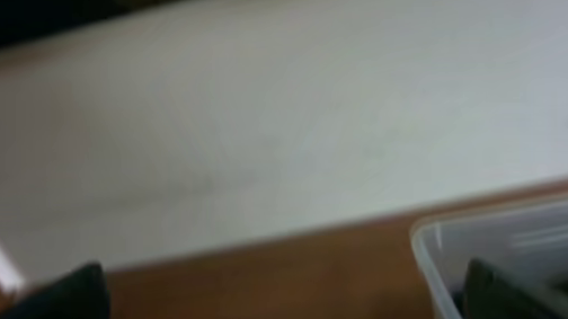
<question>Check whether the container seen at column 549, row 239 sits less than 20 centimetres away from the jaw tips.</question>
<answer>no</answer>
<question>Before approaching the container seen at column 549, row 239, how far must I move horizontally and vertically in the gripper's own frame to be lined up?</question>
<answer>right by 27.2 centimetres, down by 17.8 centimetres</answer>
